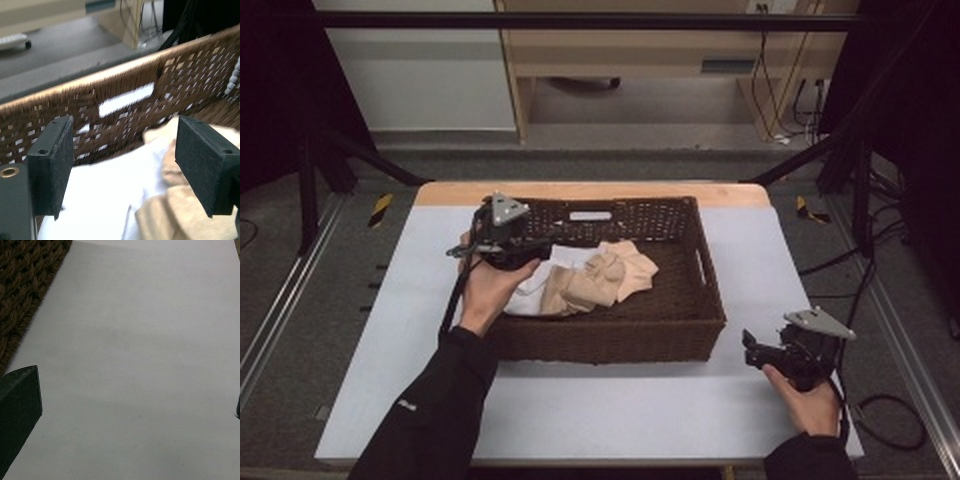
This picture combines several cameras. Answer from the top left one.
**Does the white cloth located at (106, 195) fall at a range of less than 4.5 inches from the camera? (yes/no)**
no

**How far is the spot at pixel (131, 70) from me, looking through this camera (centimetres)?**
About 23.3 centimetres.

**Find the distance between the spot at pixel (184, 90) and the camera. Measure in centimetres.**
It's 29.9 centimetres away.

